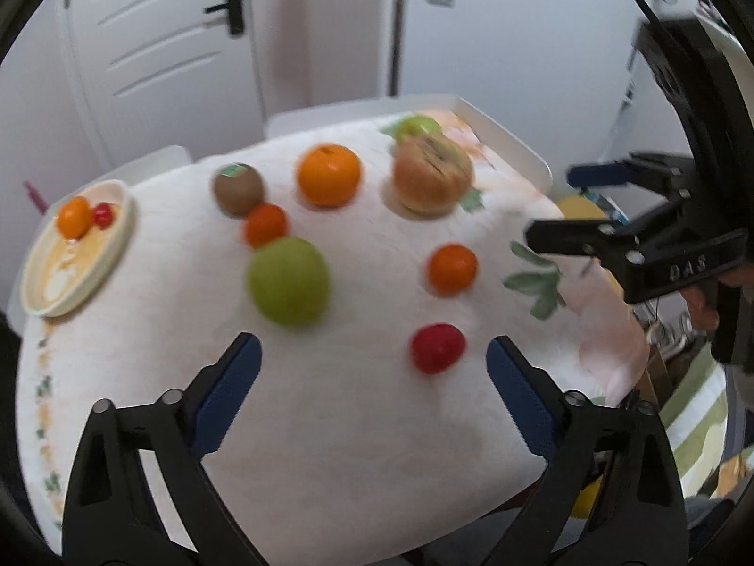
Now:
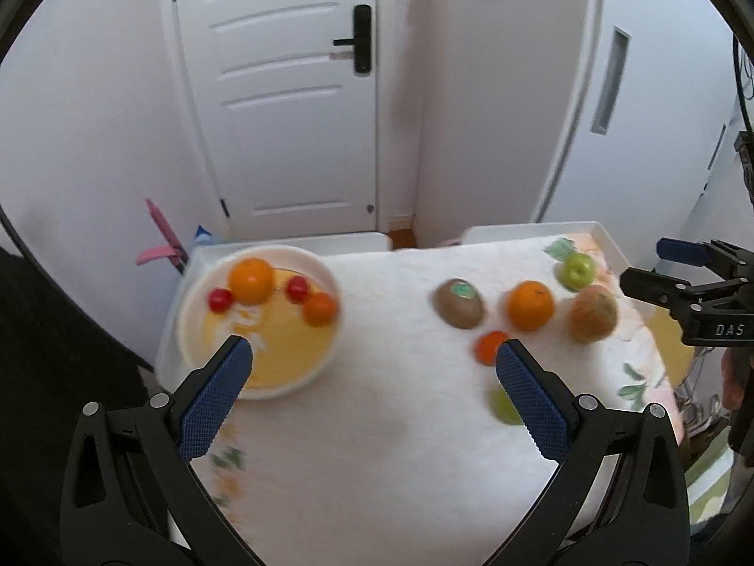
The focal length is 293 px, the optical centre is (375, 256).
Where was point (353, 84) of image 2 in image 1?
[230, 47]
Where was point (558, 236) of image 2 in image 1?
[400, 114]
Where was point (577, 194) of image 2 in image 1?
[435, 79]
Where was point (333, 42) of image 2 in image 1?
[206, 10]
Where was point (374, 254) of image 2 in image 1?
[179, 169]
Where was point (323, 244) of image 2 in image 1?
[132, 171]
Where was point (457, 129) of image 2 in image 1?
[323, 62]
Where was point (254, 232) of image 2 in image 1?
hidden
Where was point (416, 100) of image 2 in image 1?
[294, 51]
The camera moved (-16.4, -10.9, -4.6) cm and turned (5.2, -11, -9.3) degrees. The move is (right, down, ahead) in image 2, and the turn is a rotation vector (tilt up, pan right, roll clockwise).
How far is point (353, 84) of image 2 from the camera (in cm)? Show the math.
Match in image 1: (230, 47)
Lens distortion: too large to triangulate
Depth by eye ≈ 95.1 cm
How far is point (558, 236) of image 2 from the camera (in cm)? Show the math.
Match in image 1: (400, 114)
Lens distortion: too large to triangulate
Depth by eye ≈ 40.4 cm
